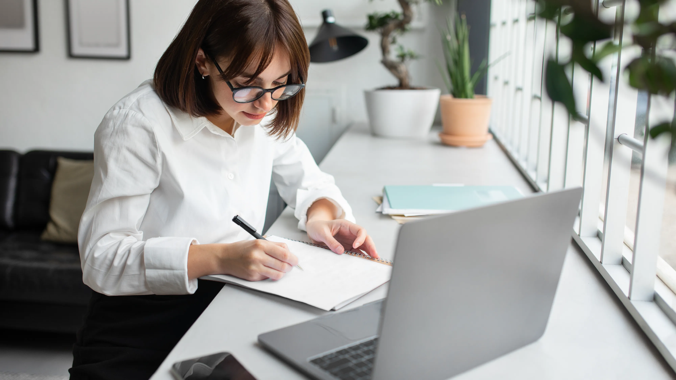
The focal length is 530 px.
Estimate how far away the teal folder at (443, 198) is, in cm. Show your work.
Endpoints: (383, 196), (523, 196)
True size ≈ 37.7 cm
Size in pixels = 523 - 383 = 140 px
Distance = focal length * true size / size in pixels = 530 * 37.7 / 140 = 142.7 cm
